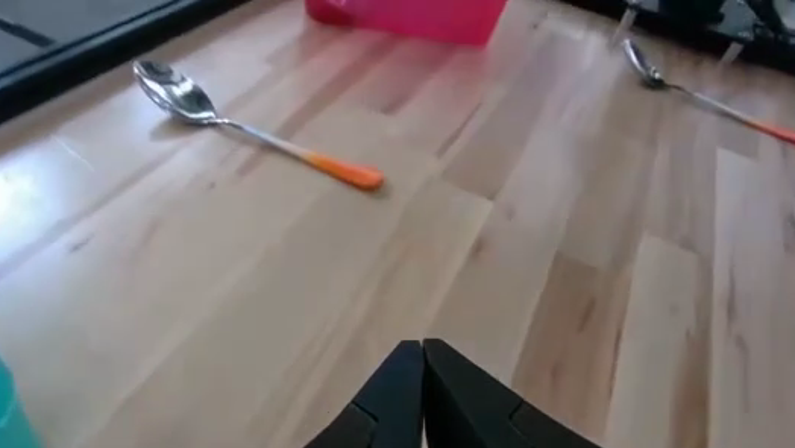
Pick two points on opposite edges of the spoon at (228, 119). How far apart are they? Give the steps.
True size ≈ 16.7 cm
Edges: (133, 72), (369, 190)
Size in pixels = √((369 − 133)² + (190 − 72)²) = 264 px
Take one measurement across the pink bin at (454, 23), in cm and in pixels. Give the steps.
True size ≈ 15.4 cm
Edges: (320, 22), (496, 22)
Size in pixels = 496 − 320 = 176 px
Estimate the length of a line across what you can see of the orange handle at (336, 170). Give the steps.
True size ≈ 4.7 cm
Edges: (310, 163), (383, 183)
Size in pixels = √((383 − 310)² + (183 − 163)²) = 76 px
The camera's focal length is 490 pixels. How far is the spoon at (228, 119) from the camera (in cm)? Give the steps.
Depth = focal length × true size ÷ size in pixels = 490 × 16.7 ÷ 264 = 31.0 cm
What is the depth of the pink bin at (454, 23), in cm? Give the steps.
Depth = focal length × true size ÷ size in pixels = 490 × 15.4 ÷ 176 = 42.9 cm
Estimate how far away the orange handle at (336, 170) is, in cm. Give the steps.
Depth = focal length × true size ÷ size in pixels = 490 × 4.7 ÷ 76 = 30.3 cm
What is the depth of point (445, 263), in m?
0.26
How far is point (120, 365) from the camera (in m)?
0.20
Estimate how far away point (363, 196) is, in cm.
28.9
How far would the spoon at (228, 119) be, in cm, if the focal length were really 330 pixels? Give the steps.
Depth = focal length × true size ÷ size in pixels = 330 × 16.7 ÷ 264 = 20.9 cm
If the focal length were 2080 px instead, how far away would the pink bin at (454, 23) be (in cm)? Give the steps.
Depth = focal length × true size ÷ size in pixels = 2080 × 15.4 ÷ 176 = 182.0 cm
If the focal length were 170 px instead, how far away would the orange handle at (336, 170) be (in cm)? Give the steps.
Depth = focal length × true size ÷ size in pixels = 170 × 4.7 ÷ 76 = 10.5 cm
